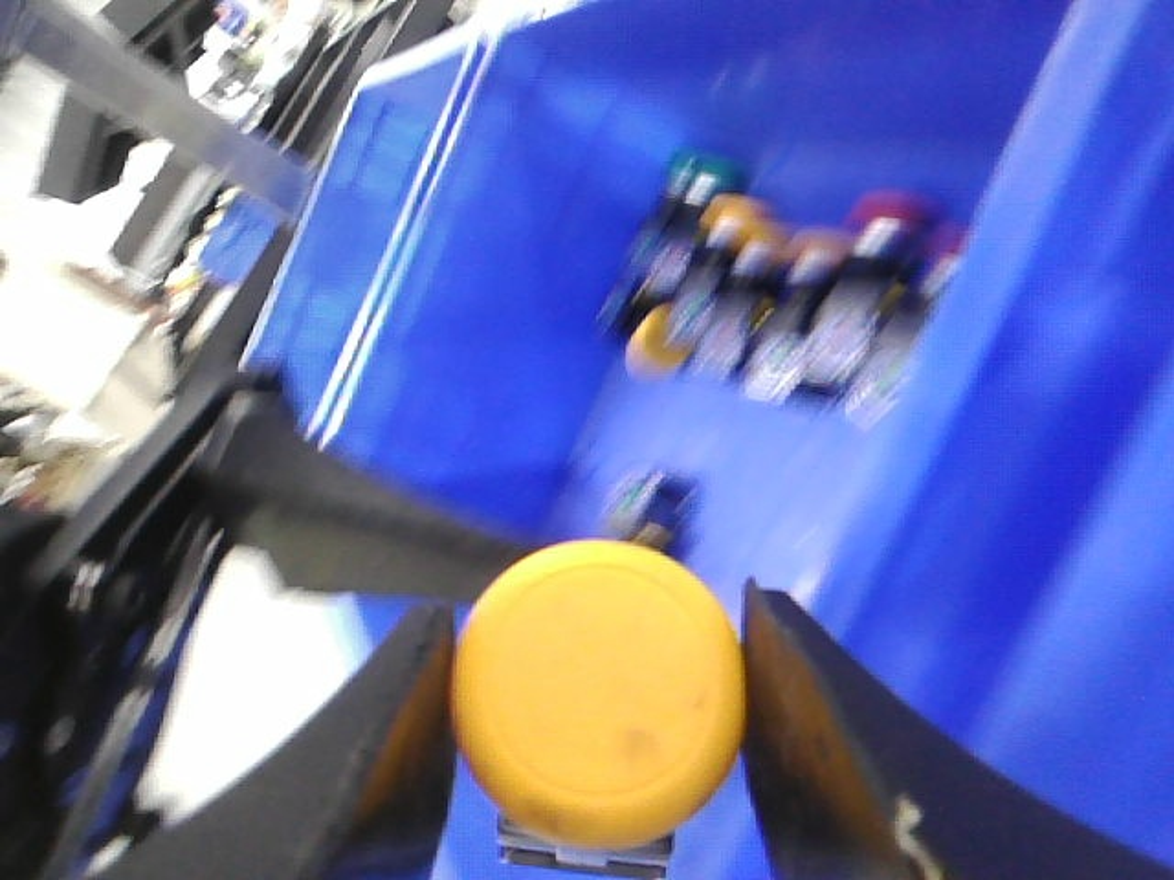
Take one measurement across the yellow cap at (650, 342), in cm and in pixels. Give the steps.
Physical span ≈ 3.6 cm
Edges: (642, 323), (665, 373)
Span in the image = √((665 − 642)² + (373 − 323)²) = 55 px
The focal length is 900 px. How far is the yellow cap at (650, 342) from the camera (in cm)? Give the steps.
Depth = focal length × physical span / span in the image = 900 × 3.6 / 55 = 58.9 cm
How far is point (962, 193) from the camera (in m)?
0.423
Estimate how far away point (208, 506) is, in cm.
19.2
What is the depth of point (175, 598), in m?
0.190
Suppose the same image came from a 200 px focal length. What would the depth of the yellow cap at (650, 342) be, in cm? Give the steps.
Depth = focal length × physical span / span in the image = 200 × 3.6 / 55 = 13.1 cm
